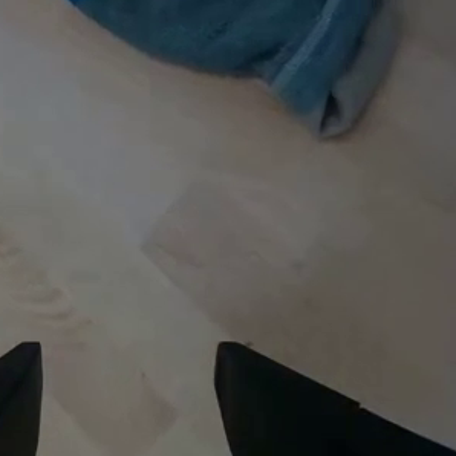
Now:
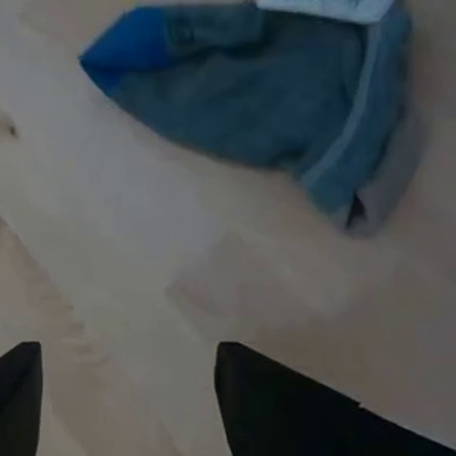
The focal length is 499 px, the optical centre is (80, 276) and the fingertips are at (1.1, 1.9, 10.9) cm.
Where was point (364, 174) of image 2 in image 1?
[339, 66]
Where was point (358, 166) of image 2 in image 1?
[333, 58]
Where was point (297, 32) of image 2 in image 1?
out of view
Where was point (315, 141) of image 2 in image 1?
[288, 39]
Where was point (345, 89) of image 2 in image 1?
out of view
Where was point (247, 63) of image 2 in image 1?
out of view
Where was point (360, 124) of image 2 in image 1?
[329, 19]
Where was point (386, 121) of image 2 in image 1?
[361, 11]
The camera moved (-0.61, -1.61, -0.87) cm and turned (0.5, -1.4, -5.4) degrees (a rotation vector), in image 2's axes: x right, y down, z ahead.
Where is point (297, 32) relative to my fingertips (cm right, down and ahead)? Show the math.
Match in image 1: out of view, so can't triangulate
Estimated depth ~ 20.9 cm
Right of the camera = (x - centre x) * depth / focal length = (297 - 80) * 20.9 / 499 = 9.1 cm
Down from the camera = (y - centre y) * depth / focal length = (32 - 276) * 20.9 / 499 = -10.2 cm
Offset = (right, down, depth) - fingertips = (9.1, -10.2, 20.9) - (1.1, 1.9, 10.9) = (8.0, -12.1, 10.0) cm
Would closing now pinch that exact spot? no
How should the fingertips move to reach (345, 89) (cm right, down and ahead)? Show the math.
Match in image 1: out of view, so can't triangulate
Estimated depth ~ 19.5 cm
Right of the camera ~ 10.5 cm
Down from the camera ~ -7.4 cm
Offset = (right, down, depth) - fingertips = (10.5, -7.4, 19.5) - (1.1, 1.9, 10.9) = (9.4, -9.3, 8.6) cm
Would closing now pinch that exact spot? no
